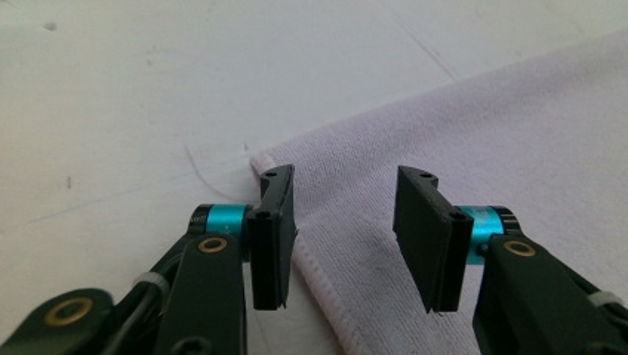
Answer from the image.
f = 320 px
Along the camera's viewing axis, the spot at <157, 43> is 6.5 inches out.
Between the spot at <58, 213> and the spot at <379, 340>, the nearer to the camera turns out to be the spot at <379, 340>.
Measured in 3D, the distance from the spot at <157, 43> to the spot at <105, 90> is 1.6 inches.
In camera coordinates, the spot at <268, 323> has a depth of 3.9 inches.
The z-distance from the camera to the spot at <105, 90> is 5.7 inches.
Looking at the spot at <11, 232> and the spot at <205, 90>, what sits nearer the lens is the spot at <11, 232>.
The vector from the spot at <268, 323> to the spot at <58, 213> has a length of 3.2 inches.
